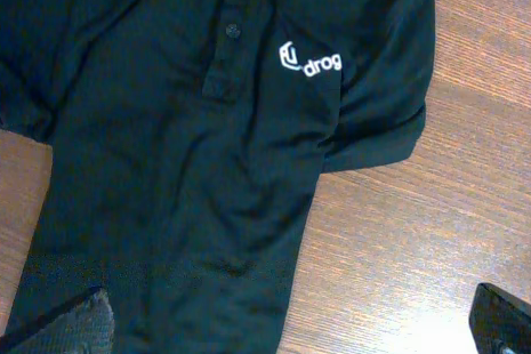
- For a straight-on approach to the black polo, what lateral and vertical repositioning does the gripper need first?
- Left 5.8 centimeters and up 1.1 centimeters
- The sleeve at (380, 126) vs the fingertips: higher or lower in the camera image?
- Higher
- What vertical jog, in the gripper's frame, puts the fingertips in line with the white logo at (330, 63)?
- Up 2.4 centimeters
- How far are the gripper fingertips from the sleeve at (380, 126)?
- 22.1 centimeters
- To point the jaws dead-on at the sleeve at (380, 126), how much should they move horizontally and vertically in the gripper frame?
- Right 6.9 centimeters and down 2.3 centimeters
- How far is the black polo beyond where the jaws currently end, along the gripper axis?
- 21.1 centimeters
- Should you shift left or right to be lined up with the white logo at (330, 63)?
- Right
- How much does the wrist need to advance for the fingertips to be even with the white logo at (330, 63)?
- 21.8 centimeters
